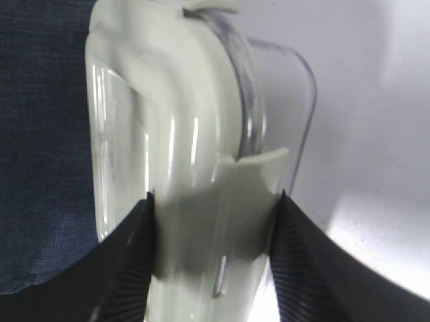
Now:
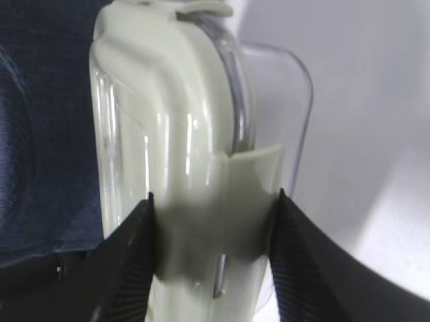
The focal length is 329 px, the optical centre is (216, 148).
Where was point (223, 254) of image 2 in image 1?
moved
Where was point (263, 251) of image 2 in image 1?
on the gripper
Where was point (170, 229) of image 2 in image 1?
moved
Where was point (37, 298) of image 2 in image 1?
on the gripper
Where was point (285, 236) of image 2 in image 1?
on the gripper
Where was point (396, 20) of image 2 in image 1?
out of view
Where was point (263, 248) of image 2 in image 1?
on the gripper
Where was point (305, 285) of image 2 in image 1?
on the gripper
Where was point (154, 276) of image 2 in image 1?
on the gripper
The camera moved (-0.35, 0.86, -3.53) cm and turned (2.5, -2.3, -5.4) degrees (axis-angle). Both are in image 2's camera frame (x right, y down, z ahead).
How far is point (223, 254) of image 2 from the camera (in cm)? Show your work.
Match in image 1: it moved, so can't triangulate
Depth ≈ 9.8 cm
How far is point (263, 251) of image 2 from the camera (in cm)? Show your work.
Match in image 1: it moves with the camera, so can't triangulate
Depth ≈ 10.8 cm
